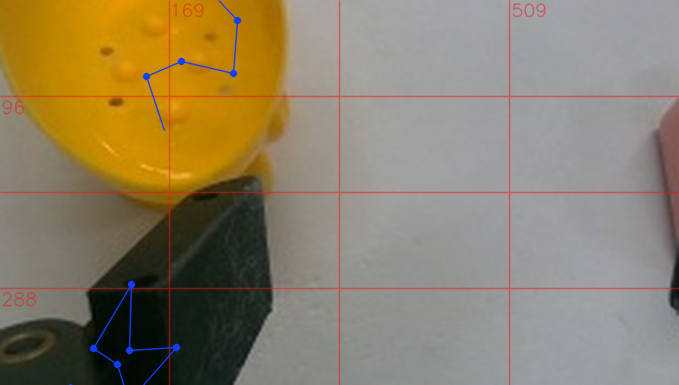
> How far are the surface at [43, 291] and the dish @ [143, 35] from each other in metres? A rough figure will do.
approximately 0.08 m
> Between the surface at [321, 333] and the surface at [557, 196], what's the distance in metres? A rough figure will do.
approximately 0.10 m
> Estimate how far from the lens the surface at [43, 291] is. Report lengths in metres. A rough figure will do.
approximately 0.18 m
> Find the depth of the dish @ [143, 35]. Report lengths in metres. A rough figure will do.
approximately 0.21 m
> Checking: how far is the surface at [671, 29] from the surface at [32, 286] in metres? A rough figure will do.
approximately 0.29 m
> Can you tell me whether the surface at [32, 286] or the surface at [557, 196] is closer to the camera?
the surface at [32, 286]
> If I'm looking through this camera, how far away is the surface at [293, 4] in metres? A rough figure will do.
approximately 0.26 m
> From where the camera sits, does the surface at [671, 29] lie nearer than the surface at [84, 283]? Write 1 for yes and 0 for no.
0
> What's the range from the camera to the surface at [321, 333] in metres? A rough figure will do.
approximately 0.18 m
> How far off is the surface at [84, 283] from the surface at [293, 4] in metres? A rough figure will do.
approximately 0.14 m
